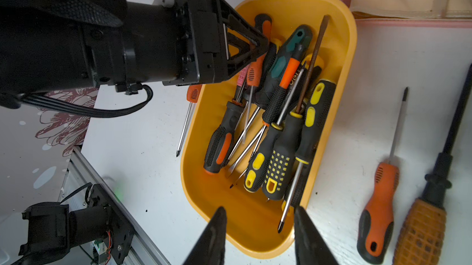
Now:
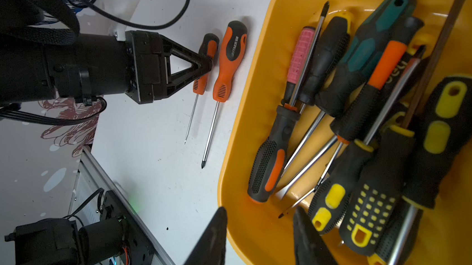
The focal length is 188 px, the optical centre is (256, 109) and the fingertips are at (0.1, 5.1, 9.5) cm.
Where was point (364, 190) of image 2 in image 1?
[273, 154]
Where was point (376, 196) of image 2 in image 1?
[279, 157]
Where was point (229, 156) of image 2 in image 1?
[188, 140]
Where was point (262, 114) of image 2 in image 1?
[216, 109]
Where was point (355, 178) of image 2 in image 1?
[271, 148]
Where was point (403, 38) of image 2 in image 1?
[296, 56]
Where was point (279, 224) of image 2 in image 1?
[227, 190]
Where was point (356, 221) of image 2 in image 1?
[269, 176]
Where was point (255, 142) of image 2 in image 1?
[210, 129]
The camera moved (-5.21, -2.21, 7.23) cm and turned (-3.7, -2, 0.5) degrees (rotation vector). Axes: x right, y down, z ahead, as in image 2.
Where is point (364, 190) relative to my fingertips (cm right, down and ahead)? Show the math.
Same point in image 1: (273, 154)
Lens distortion: small
With the camera's turn undone = (273, 154) rotated by (3.7, 2, -0.5) degrees = (280, 141)
Shift in x = 280 - 364 = -84 px
Pixels from centre = 280 - 256 = 24 px
Depth = (focal length · move right - pixels from centre · move ahead) / shift = (188 · (-5.21) - 24 · 7.23) / (-84) = (-979.48 - 173.52) / (-84) = -1153 / (-84) = 13.7 cm
Right of the camera ≈ 7.9 cm
Down from the camera ≈ 5.5 cm
From the fingertips = (right, down, depth) - fingertips = (7.9, 5.5, 13.7) - (0.1, 5.1, 9.5) = (7.8, 0.4, 4.2) cm
Would the fingertips close on that exact spot? no
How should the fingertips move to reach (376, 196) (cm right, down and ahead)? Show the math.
Same point in image 1: (279, 157)
Lens distortion: small
With the camera's turn undone = (279, 157) rotated by (3.7, 2, -0.5) degrees = (286, 144)
Shift in x = 286 - 376 = -90 px
Pixels from centre = 286 - 256 = 30 px
Depth = (focal length · move right - pixels from centre · move ahead) / shift = (188 · (-5.21) - 30 · 7.23) / (-90) = (-979.48 - 216.9) / (-90) = -1196.38 / (-90) = 13.3 cm
Right of the camera ≈ 8.5 cm
Down from the camera ≈ 5.8 cm
From the fingertips = (right, down, depth) - fingertips = (8.5, 5.8, 13.3) - (0.1, 5.1, 9.5) = (8.4, 0.7, 3.8) cm
Would the fingertips close on that exact spot? no
